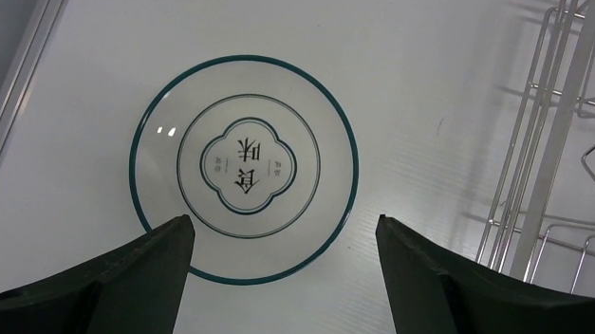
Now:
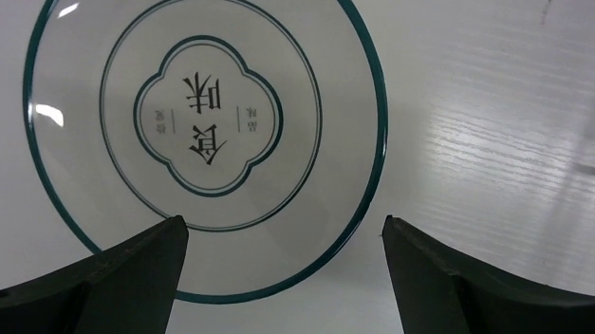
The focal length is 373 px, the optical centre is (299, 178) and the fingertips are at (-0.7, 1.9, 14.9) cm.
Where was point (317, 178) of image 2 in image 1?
[313, 208]
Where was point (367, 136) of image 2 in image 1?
[345, 185]
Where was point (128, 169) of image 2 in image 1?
[189, 193]
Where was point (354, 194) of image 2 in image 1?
[333, 220]
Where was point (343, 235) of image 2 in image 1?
[323, 246]
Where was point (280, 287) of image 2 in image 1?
[276, 277]
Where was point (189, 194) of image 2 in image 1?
[229, 211]
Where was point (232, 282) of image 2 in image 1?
[247, 273]
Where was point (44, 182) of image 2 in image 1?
[132, 195]
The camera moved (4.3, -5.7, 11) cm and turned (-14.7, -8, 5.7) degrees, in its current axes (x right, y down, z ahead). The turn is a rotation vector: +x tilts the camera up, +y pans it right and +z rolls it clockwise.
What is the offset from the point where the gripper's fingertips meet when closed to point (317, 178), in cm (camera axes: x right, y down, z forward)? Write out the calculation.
In image 1: (313, 208)
Lens distortion: small
Without the rotation = (313, 208) rotated by (14.7, 8, -5.7) degrees = (365, 107)
Shift in y = 107 - 178 = -71 px
Pixels from centre = 107 - 178 = -71 px
Depth = (focal length · move down - pixels from centre · move ahead) / shift = (373 · (-5.7) - (-71) · 11) / (-71) = (-2126.1 - (-781)) / (-71) = -1345.1 / (-71) = 18.9 cm
Right of the camera = (x - centre x) · depth / focal length = (317 - 299) · 18.9 / 373 = 0.9 cm
Down from the camera = (y - centre y) · depth / focal length = (178 - 178) · 18.9 / 373 = 0.0 cm
Offset = (right, down, depth) - fingertips = (0.9, 0.0, 18.9) - (-0.7, 1.9, 14.9) = (1.6, -1.9, 4.0) cm
Would the fingertips close on that exact spot? no
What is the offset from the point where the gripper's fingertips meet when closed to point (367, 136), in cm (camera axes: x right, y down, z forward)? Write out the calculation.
In image 1: (345, 185)
Lens distortion: small
Without the rotation = (345, 185) rotated by (14.7, 8, -5.7) degrees = (397, 79)
Shift in y = 79 - 136 = -57 px
Pixels from centre = 79 - 178 = -99 px
Depth = (focal length · move down - pixels from centre · move ahead) / shift = (373 · (-5.7) - (-99) · 11) / (-57) = (-2126.1 - (-1089)) / (-57) = -1037.1 / (-57) = 18.2 cm
Right of the camera = (x - centre x) · depth / focal length = (367 - 299) · 18.2 / 373 = 3.3 cm
Down from the camera = (y - centre y) · depth / focal length = (136 - 178) · 18.2 / 373 = -2.0 cm
Offset = (right, down, depth) - fingertips = (3.3, -2.0, 18.2) - (-0.7, 1.9, 14.9) = (4.0, -3.9, 3.3) cm
Would the fingertips close on that exact spot? no
